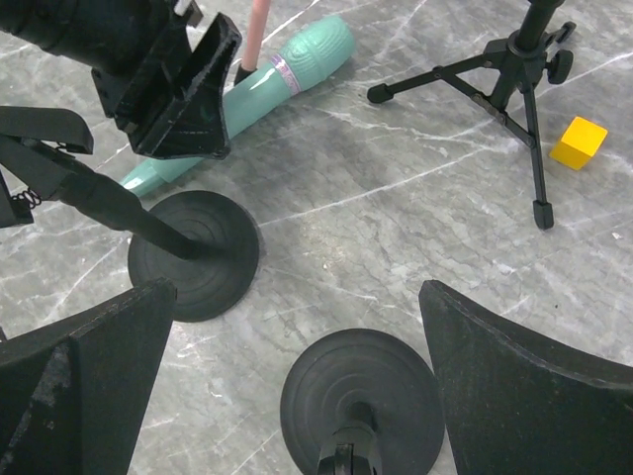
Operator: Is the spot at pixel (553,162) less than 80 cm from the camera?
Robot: Yes
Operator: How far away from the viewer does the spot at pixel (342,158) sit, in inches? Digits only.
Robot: 14.4
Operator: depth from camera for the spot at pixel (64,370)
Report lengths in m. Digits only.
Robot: 0.084
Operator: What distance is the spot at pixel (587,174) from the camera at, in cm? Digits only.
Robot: 33.6
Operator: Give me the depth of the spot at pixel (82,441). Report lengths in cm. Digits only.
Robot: 9.1
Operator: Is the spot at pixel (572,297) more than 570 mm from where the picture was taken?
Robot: No
